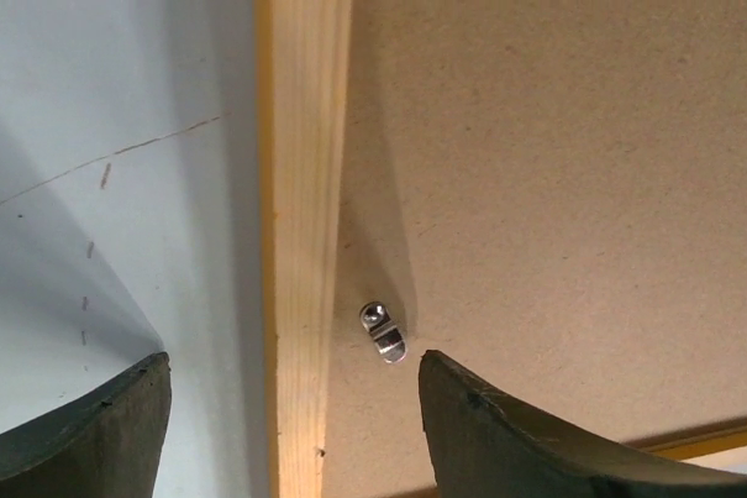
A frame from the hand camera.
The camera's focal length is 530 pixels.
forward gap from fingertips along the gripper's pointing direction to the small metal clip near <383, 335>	1.0 cm
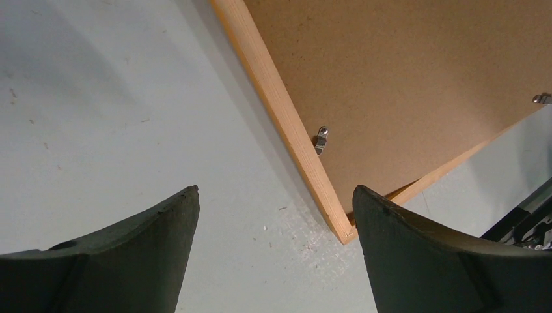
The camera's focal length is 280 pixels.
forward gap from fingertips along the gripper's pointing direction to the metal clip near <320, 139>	6.9 cm
